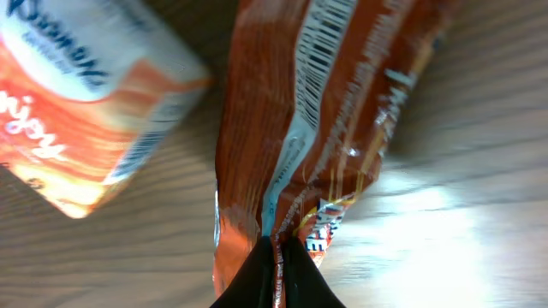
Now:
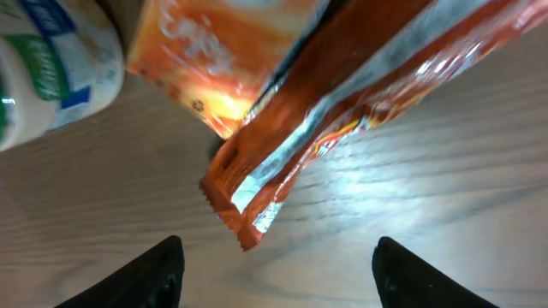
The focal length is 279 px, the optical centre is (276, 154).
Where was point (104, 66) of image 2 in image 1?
out of view
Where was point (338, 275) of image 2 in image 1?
out of view
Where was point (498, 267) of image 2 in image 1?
out of view
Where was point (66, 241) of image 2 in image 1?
out of view
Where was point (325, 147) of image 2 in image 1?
moved
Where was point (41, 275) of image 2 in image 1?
out of view
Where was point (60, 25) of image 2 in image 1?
out of view
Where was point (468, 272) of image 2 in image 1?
out of view
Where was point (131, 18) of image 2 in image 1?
out of view
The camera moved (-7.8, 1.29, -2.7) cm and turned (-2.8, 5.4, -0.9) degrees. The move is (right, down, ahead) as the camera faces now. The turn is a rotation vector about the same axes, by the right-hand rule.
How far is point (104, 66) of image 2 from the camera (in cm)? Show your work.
Match in image 1: out of view, so can't triangulate
Depth by eye ≈ 12.4 cm
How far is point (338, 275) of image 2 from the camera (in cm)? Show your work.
Match in image 1: out of view, so can't triangulate
Depth by eye ≈ 17.8 cm
